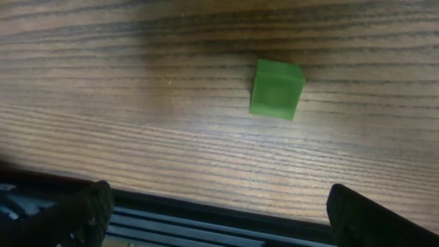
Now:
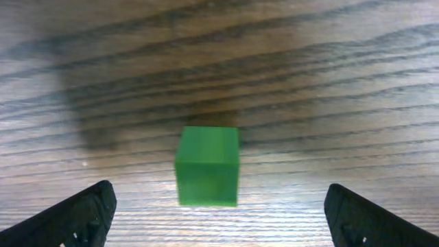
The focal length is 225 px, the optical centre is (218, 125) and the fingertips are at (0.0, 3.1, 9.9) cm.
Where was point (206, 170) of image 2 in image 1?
[279, 83]
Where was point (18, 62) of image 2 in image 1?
out of view
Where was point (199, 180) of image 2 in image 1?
[271, 91]
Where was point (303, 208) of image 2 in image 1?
[334, 148]
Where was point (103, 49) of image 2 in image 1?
out of view
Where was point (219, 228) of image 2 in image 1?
[259, 158]
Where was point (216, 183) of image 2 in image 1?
[283, 96]
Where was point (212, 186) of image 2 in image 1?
[280, 98]
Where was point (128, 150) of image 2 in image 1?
[208, 75]
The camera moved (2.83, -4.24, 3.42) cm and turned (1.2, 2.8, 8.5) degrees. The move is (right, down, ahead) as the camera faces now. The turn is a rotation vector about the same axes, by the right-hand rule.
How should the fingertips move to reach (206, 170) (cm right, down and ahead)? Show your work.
Same point in image 1: (279, 83)
Lens distortion: small
Corrected for the turn = (279, 83) rotated by (-1.2, -2.8, -8.5) degrees = (261, 81)
Disparity in y = 81 − 170 = -89 px
Pixels from centre = 81 − 125 = -44 px
Depth = (focal length × move down − pixels from centre × move ahead) / disparity = (225 × (-4.24) − (-44) × 3.42) / (-89) = (-954 − (-150.48)) / (-89) = -803.52 / (-89) = 9.0 cm
Right of the camera = (x − centre x) × depth / focal length = (206 − 218) × 9.0 / 225 = -0.5 cm
Down from the camera = (y − centre y) × depth / focal length = (170 − 125) × 9.0 / 225 = 1.8 cm
From the fingertips = (right, down, depth) − fingertips = (-0.5, 1.8, 9.0) − (0.0, 3.1, 9.9) = (-0.5, -1.3, -0.9) cm
Between the fingers? maybe
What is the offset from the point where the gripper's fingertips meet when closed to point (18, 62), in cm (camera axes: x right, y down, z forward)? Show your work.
Same point in image 1: out of view, so can't triangulate
Estimated depth ≈ 9.6 cm
Right of the camera = (x − centre x) × depth / focal length = (18 − 218) × 9.6 / 225 = -8.5 cm
Down from the camera = (y − centre y) × depth / focal length = (62 − 125) × 9.6 / 225 = -2.7 cm
From the fingertips = (right, down, depth) − fingertips = (-8.5, -2.7, 9.6) − (0.0, 3.1, 9.9) = (-8.5, -5.8, -0.3) cm
Between the fingers? no
